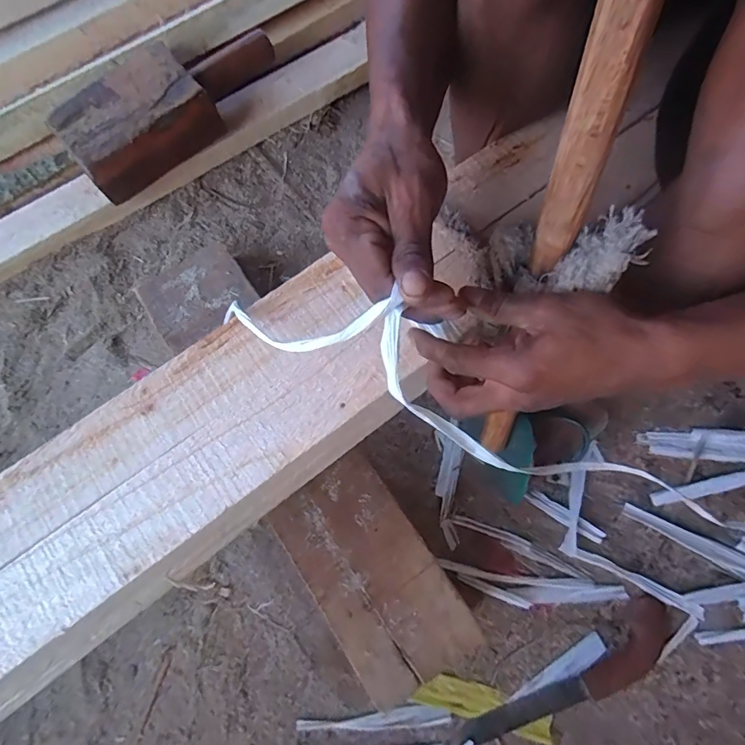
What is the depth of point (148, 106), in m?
0.556
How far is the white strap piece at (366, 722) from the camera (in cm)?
50.1
